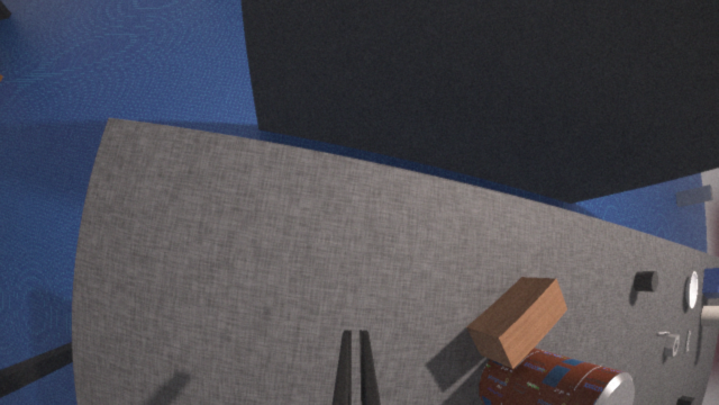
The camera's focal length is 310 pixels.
What depth does the camera see the nut at pixel x=671, y=345 at? Measure in inches. Answer in a sentence.
Answer: Relative to the camera, the nut at pixel x=671, y=345 sits at a depth of 11.9 in.
How far away does the block at pixel x=518, y=320 sit from the point where this was shot? Measure in inches. Answer in a sentence.
Answer: In camera coordinates, the block at pixel x=518, y=320 has a depth of 7.5 in.
Need to know the nearer one: the can at pixel x=554, y=383 or the bowl at pixel x=693, y=289. Answer in a sentence.
Answer: Between the can at pixel x=554, y=383 and the bowl at pixel x=693, y=289, the one that comes first in depth is the can.
What's the z-distance of the cap at pixel x=646, y=281 from the camera? Measure in inches. Answer in a sentence.
Answer: The z-distance from the camera to the cap at pixel x=646, y=281 is 10.9 in.
Is point x=237, y=259 nearer than 4 in to the camera or not?
Answer: no
What's the z-distance of point x=169, y=17 from the camera? Measure in inches. Answer in a sentence.
Answer: The camera sees point x=169, y=17 at a depth of 41.2 in.
